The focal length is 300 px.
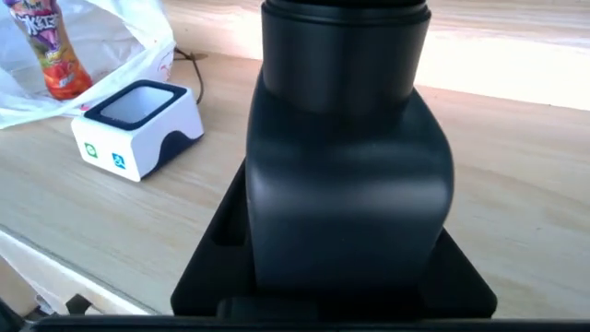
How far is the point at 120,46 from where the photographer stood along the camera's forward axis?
59.7cm

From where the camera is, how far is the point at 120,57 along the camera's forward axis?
23.71 inches

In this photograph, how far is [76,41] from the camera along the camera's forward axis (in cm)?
55.1

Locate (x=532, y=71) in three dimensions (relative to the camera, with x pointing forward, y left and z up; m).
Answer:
(0.436, -0.345, 0.137)

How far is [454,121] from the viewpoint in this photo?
16.75 inches

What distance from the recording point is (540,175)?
0.337 meters

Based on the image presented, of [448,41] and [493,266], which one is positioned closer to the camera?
[493,266]

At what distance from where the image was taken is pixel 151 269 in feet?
0.832

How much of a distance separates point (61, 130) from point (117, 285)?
0.995 feet

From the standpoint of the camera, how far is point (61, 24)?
478mm

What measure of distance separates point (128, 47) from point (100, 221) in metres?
0.440

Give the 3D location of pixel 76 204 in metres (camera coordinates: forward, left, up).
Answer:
(0.314, 0.229, -0.040)

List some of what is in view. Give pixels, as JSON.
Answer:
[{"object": "bottle", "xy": [346, 204]}]

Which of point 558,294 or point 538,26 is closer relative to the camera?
point 558,294

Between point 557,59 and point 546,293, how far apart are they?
34.8cm

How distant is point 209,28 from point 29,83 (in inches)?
13.73

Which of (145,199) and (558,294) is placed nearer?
(558,294)

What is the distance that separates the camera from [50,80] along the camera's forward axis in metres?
0.491
